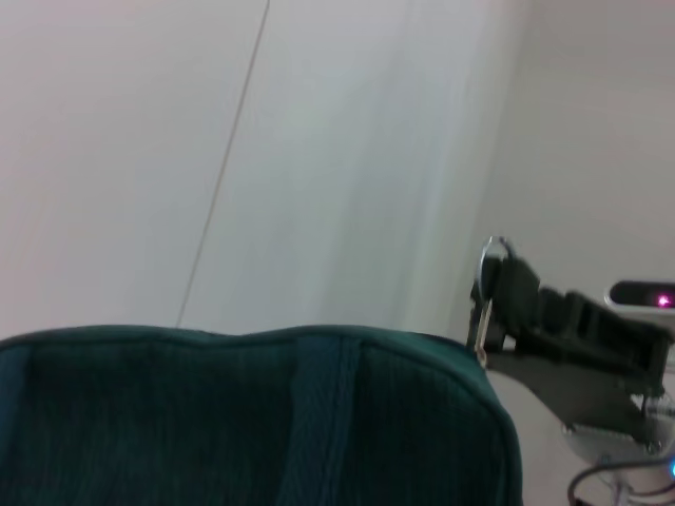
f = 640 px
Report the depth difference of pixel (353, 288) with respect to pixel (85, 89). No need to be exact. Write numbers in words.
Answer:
four hundred ninety-two millimetres
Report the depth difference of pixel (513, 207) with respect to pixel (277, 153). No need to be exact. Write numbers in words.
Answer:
seven hundred sixty-nine millimetres
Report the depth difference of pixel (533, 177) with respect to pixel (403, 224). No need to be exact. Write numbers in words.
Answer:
three hundred eighty-nine millimetres
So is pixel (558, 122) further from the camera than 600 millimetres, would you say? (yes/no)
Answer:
yes
